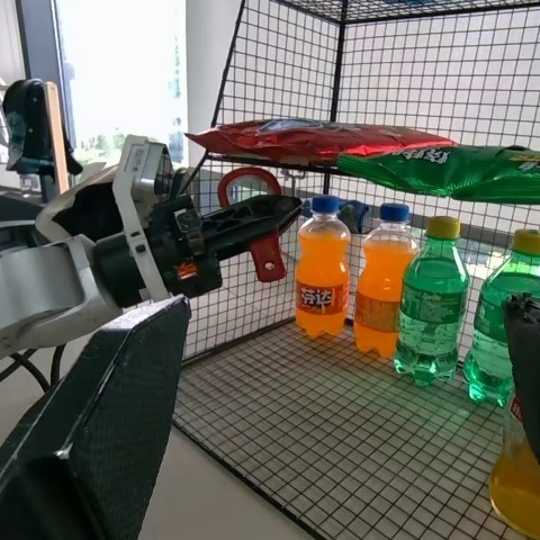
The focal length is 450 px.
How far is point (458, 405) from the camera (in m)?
0.40
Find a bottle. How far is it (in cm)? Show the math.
Location: (390, 246)
Edges: (366, 351), (400, 205)
Size in pixels = sqrt((400 - 366)^2 + (351 - 205)^2) = 150 px
Actual size: about 15.5 cm
Distance from the camera = focal length * actual size / size in pixels = 450 * 15.5 / 150 = 46.5 cm
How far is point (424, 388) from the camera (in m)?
0.42
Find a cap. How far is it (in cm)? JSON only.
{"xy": [528, 241], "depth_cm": 36.1}
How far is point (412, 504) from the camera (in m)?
0.29
